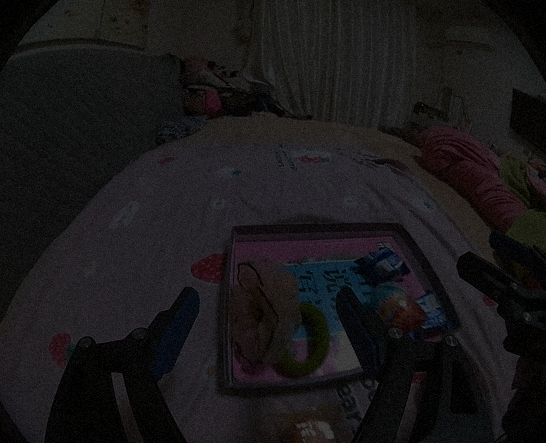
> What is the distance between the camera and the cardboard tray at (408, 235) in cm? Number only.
32
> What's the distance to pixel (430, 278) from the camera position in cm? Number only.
26
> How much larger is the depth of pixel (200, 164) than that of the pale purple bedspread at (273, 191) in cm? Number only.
11
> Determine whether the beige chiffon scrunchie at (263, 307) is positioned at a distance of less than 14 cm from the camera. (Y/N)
N
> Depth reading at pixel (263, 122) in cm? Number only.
117
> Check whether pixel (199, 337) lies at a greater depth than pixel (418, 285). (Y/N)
N
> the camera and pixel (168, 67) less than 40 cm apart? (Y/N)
N
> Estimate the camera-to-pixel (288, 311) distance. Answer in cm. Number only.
19
